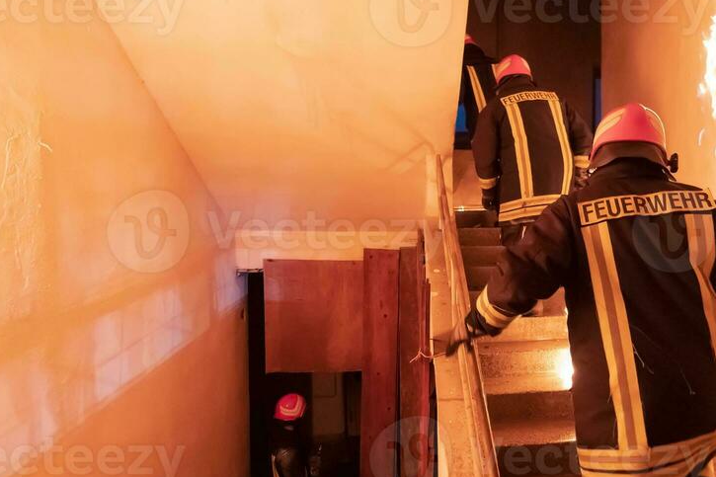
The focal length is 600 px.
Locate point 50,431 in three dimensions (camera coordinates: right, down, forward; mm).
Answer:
(-1207, 793, 2743)

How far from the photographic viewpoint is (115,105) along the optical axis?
11.3ft

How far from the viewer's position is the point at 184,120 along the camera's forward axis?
4122mm

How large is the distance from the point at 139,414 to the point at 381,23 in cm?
253

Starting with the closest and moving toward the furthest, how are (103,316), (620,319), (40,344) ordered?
(620,319) → (40,344) → (103,316)

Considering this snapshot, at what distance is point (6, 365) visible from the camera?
98.3 inches

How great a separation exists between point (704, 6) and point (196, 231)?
365 centimetres

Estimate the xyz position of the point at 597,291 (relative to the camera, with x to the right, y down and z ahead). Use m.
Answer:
(0.66, 0.14, 1.55)

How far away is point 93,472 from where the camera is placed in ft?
9.99

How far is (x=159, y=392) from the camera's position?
152 inches

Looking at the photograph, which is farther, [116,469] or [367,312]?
[367,312]

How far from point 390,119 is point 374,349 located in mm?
2465

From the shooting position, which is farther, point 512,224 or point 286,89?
point 286,89

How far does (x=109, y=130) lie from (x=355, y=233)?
8.24 feet

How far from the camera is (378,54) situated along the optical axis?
144 inches

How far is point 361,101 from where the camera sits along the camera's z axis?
13.1ft

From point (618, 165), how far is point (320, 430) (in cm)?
746

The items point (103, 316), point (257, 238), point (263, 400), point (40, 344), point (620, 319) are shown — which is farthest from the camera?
point (263, 400)

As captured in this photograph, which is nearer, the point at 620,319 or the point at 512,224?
the point at 620,319

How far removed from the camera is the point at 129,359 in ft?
11.4

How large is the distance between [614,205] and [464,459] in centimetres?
113

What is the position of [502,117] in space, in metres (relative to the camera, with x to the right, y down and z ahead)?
(0.80, -0.66, 3.23)

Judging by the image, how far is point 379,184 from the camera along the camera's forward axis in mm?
4754
